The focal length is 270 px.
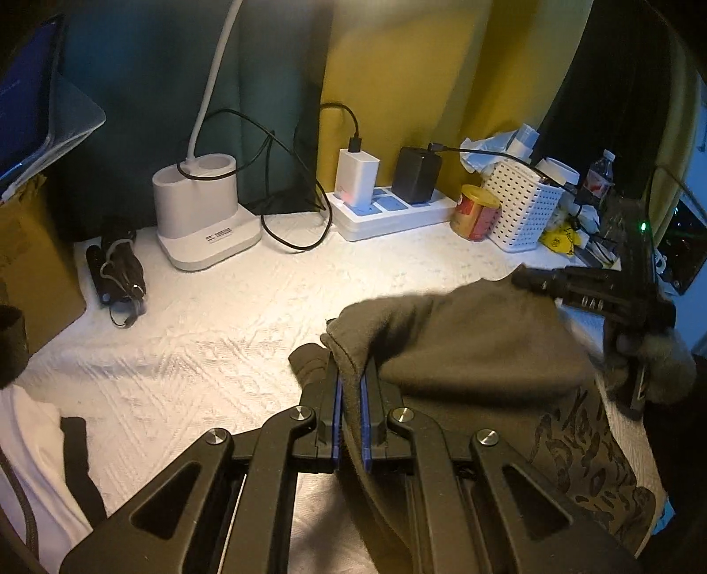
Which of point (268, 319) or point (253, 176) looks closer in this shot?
point (268, 319)

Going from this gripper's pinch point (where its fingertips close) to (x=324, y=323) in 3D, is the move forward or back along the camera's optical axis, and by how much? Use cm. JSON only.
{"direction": "forward", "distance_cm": 7.5}

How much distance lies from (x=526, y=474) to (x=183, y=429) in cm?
17.0

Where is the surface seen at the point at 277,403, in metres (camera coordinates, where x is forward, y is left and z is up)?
(0.154, 0.046, -0.069)

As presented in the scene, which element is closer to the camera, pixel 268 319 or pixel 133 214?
pixel 268 319

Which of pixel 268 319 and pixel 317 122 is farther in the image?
pixel 317 122

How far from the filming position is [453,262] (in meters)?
0.296

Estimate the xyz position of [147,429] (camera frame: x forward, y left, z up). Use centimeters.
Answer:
(11.7, 12.7, -8.5)

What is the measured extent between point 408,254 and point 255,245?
0.526 feet

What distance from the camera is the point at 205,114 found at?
0.184 m

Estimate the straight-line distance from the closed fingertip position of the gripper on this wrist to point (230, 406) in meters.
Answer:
0.084

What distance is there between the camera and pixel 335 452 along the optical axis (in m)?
0.063

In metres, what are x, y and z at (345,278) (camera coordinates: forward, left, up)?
(0.245, 0.006, 0.012)

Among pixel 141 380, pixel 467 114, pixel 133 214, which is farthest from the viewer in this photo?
pixel 467 114

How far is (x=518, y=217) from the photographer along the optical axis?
30.0 centimetres

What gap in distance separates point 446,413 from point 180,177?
28.1 centimetres

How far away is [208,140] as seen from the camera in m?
0.210

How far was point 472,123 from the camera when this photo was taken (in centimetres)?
31.7

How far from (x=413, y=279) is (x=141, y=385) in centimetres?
25.1

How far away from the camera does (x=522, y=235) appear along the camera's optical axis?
0.322 m

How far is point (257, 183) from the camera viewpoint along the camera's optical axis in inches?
11.02

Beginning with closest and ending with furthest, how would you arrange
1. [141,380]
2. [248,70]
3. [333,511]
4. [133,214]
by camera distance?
[333,511] < [141,380] < [248,70] < [133,214]

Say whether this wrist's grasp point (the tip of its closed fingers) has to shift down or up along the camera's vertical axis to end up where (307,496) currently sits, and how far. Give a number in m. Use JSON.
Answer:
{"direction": "down", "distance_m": 0.078}

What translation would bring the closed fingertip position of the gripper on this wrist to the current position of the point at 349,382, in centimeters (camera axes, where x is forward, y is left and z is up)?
(-3.2, 0.1, 0.1)

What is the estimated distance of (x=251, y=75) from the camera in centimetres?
17.8

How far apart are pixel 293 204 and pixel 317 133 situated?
0.301ft

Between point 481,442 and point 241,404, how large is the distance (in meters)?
0.140
